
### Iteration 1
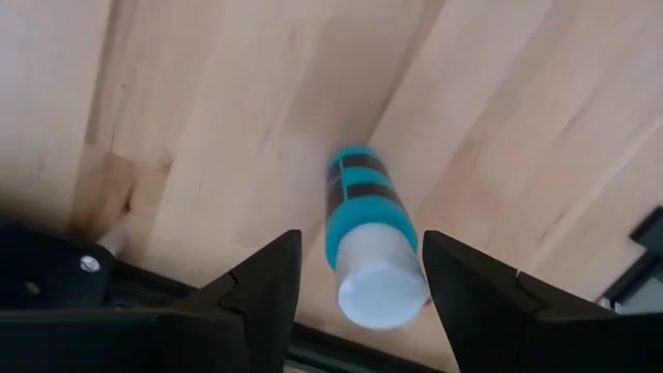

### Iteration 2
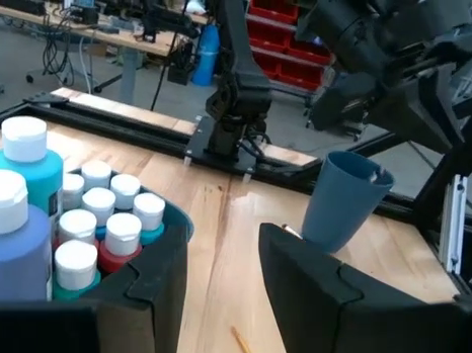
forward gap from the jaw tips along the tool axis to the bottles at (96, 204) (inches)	6

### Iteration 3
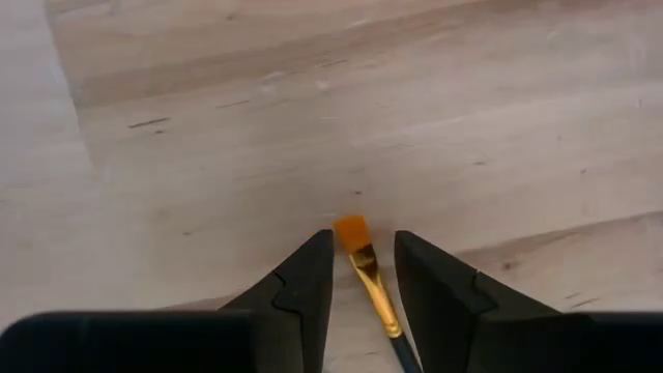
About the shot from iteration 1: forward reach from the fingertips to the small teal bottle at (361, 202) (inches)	1

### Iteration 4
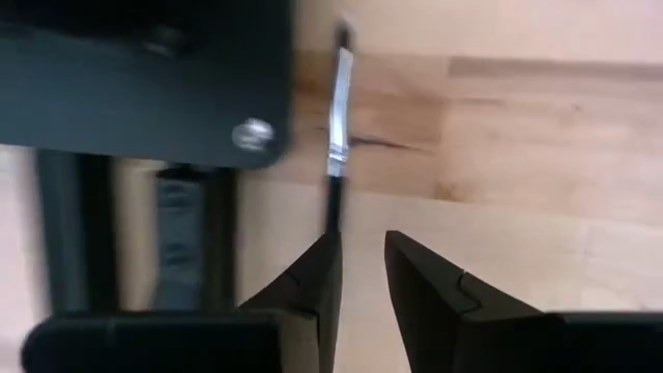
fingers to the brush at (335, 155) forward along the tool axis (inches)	1
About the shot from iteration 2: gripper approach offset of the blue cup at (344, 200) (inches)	11
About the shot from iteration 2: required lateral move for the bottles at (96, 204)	left
